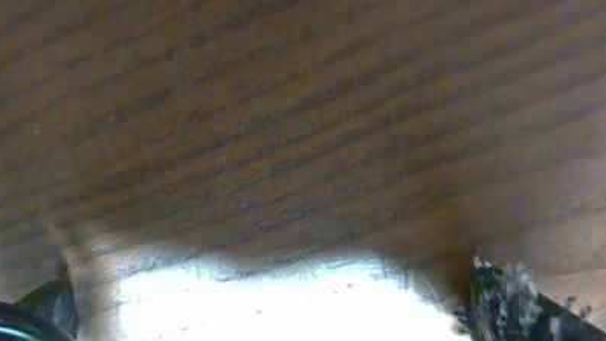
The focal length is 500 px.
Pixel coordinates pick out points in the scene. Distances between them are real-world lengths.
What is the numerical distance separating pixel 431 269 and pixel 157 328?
2.15 inches

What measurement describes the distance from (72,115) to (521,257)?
0.086 meters

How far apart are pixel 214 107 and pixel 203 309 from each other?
0.041m

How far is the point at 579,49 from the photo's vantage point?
85 mm

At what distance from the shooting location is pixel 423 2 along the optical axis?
80 millimetres

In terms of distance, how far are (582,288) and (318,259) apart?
2.09 inches

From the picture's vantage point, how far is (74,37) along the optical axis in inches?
2.98

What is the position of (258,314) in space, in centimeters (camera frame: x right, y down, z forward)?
(-0.9, 2.8, 9.8)

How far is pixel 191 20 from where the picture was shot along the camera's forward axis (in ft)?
0.252

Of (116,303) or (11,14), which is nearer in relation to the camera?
(11,14)

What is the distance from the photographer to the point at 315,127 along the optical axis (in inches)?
3.36

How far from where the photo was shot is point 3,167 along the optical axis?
8.2cm

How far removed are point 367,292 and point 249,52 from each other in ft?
0.169

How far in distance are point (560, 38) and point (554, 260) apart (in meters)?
0.042

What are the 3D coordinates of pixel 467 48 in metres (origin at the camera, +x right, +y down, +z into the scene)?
(0.027, -0.020, 0.083)

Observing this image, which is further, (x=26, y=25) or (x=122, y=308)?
(x=122, y=308)

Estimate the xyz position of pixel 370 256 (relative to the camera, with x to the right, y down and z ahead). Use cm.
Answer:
(1.2, 1.6, 9.6)

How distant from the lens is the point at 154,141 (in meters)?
0.083

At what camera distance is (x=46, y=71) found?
0.077m

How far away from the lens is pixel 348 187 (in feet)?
0.296
